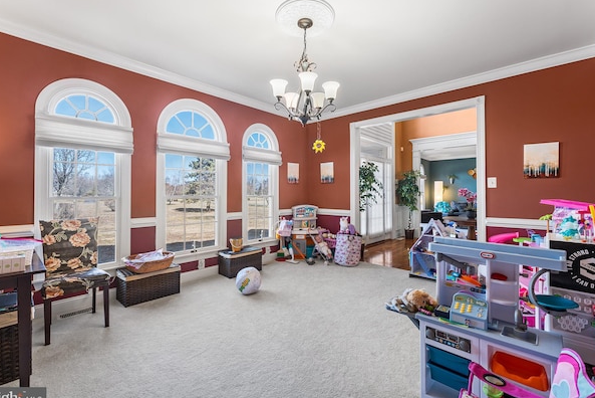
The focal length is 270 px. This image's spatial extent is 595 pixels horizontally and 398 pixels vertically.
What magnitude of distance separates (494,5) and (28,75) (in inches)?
174

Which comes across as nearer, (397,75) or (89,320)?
(89,320)

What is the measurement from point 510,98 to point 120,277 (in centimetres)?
526

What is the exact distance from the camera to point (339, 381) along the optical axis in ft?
6.10

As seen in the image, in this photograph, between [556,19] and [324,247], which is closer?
[556,19]

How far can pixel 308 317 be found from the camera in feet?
9.22

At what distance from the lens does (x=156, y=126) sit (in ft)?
11.9

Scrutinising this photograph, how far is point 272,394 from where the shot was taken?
1.74 meters

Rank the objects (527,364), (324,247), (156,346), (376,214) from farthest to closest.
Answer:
(376,214)
(324,247)
(156,346)
(527,364)

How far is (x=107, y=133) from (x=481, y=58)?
451 cm

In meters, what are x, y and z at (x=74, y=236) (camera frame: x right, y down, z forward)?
(-2.23, 0.38, 2.74)

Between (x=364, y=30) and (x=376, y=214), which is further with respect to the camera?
(x=376, y=214)

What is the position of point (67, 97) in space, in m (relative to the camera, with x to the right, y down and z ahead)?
(-2.55, -1.12, 3.02)

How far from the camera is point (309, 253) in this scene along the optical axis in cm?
509

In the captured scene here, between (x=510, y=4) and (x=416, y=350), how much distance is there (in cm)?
299

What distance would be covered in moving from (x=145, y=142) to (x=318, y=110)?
233 cm

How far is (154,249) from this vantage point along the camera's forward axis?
3.64 metres

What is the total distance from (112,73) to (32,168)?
136 cm

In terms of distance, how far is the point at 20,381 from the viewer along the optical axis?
1.73m

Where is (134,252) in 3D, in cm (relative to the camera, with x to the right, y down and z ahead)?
(-206, 68, 347)

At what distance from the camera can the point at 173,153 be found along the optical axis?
374 centimetres

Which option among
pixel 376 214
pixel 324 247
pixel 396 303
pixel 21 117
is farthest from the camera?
pixel 376 214

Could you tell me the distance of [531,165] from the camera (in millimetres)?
3385
